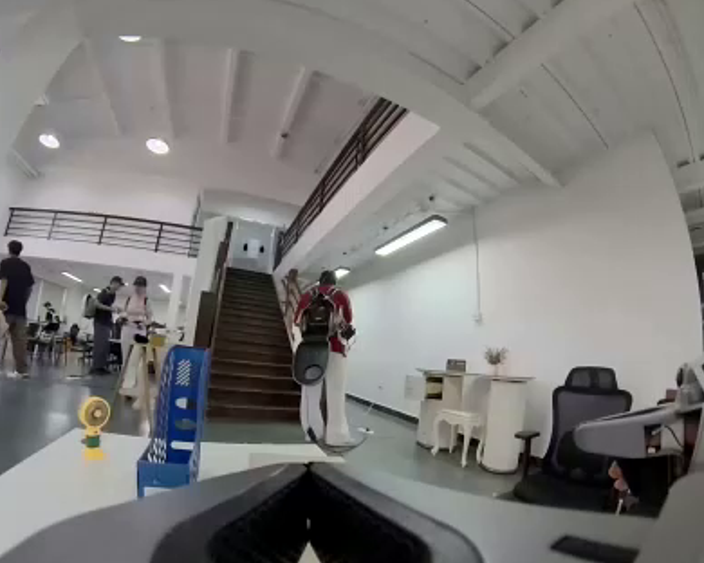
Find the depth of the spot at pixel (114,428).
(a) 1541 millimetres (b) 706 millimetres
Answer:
(a) 1541 millimetres
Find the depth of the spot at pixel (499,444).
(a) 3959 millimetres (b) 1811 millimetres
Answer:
(b) 1811 millimetres
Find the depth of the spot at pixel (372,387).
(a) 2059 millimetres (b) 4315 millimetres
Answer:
(b) 4315 millimetres
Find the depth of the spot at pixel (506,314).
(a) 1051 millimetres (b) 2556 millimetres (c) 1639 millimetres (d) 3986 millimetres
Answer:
(b) 2556 millimetres
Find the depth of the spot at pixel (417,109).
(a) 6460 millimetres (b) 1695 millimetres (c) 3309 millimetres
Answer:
(b) 1695 millimetres
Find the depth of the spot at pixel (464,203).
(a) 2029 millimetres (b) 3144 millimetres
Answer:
(b) 3144 millimetres
